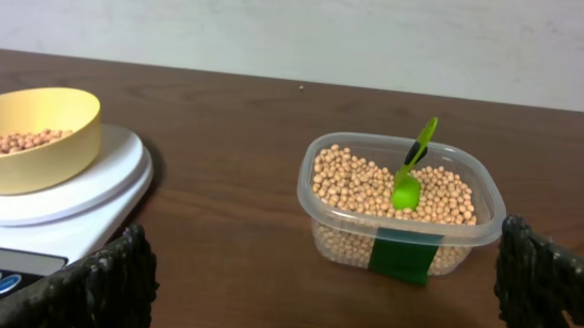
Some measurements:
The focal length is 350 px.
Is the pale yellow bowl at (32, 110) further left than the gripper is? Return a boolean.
True
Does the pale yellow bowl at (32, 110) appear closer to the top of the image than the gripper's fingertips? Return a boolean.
True
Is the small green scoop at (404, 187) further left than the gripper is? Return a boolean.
False
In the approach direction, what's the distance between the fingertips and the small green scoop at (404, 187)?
About 180 mm
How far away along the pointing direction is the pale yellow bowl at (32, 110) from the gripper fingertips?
About 240 mm
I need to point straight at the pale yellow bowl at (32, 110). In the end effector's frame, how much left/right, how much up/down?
Left by 280 mm / down by 42 mm
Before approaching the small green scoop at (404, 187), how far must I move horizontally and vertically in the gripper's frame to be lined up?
Right by 71 mm / down by 90 mm
